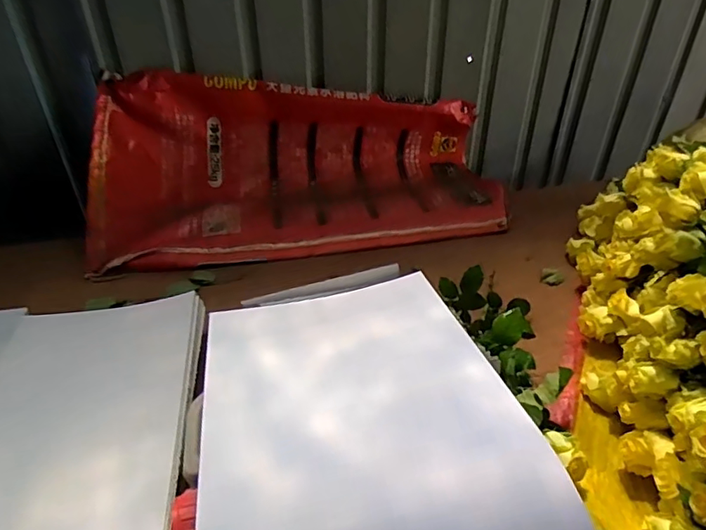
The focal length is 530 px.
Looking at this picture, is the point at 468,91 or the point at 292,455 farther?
the point at 468,91

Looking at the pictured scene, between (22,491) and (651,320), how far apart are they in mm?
601

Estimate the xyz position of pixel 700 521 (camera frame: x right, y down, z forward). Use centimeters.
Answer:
(28.1, 20.8, 41.8)

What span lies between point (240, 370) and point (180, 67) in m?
0.683

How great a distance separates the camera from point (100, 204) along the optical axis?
2.861ft

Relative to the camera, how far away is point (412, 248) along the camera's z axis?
840 mm

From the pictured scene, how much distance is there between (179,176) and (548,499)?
81.8 cm

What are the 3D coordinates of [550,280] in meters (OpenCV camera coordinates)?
(0.295, 0.023, 0.782)

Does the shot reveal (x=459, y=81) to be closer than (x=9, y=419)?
No

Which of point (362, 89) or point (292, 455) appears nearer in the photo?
point (292, 455)

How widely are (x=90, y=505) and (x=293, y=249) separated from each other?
0.455 meters

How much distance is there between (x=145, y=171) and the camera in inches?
36.11

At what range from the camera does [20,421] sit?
1.729ft

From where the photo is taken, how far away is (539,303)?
29.37 inches

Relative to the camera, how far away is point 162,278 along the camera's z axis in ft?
2.562

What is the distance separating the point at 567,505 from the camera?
292 millimetres

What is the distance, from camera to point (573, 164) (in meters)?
1.205

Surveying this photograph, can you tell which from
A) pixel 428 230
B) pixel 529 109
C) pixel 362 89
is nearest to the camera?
pixel 428 230

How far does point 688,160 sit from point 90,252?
2.787 feet

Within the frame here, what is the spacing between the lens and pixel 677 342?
19.54 inches

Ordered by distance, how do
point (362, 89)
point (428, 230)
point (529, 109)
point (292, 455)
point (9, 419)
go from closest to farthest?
point (292, 455)
point (9, 419)
point (428, 230)
point (362, 89)
point (529, 109)

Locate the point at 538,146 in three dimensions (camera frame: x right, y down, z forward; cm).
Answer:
(42.3, -27.0, 119.4)

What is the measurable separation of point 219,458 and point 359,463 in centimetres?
8.3
